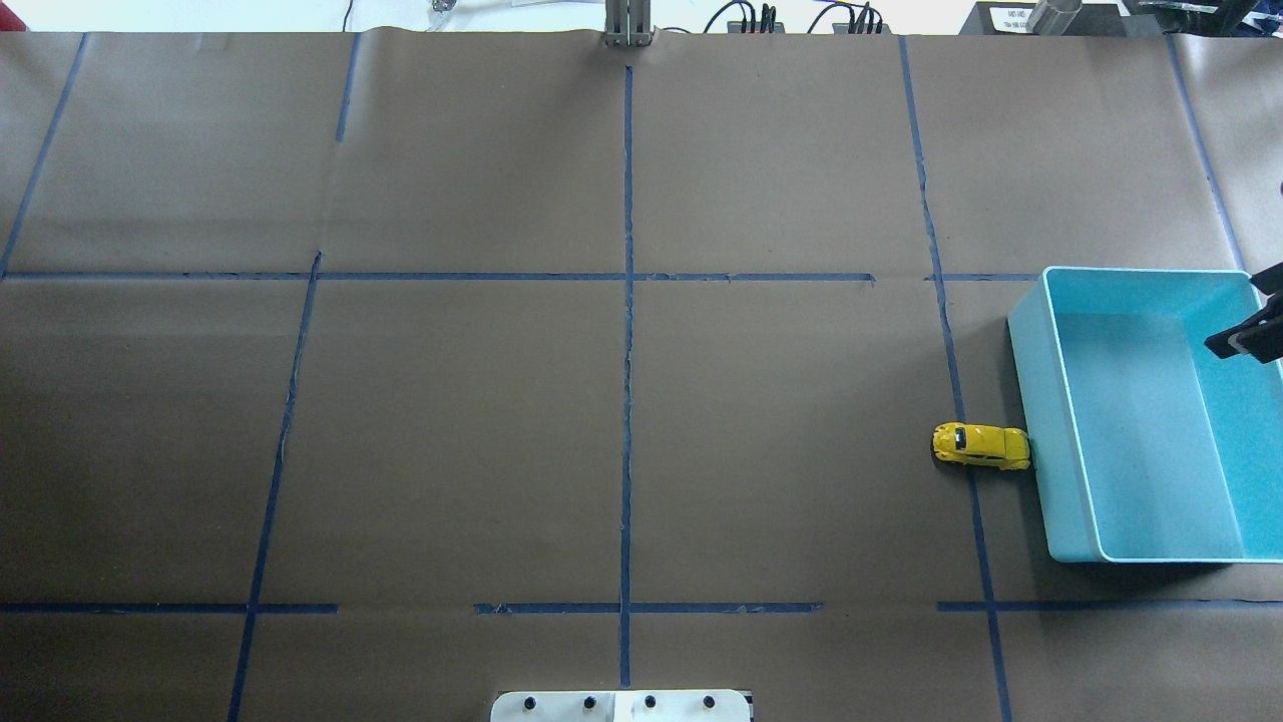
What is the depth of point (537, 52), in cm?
102.6
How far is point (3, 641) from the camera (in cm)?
73.5
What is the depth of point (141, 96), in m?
0.99
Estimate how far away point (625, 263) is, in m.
0.90
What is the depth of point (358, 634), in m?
0.74
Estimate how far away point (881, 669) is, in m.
0.74
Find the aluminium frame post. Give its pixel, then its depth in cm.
(626, 22), 99.0 cm
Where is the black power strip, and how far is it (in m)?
(872, 22), 1.129 m
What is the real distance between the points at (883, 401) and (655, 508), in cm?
30.4
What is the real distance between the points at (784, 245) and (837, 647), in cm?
48.7
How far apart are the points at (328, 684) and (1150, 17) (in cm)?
153.1
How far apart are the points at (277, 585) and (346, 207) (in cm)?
47.9
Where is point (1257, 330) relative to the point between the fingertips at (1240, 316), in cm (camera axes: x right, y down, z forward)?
-5.0, 1.6, -7.4
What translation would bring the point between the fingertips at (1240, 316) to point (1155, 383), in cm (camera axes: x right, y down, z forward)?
8.2, 6.7, 21.7
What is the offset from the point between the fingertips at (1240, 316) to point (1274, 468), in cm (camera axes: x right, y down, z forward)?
14.8, 15.6, 13.1
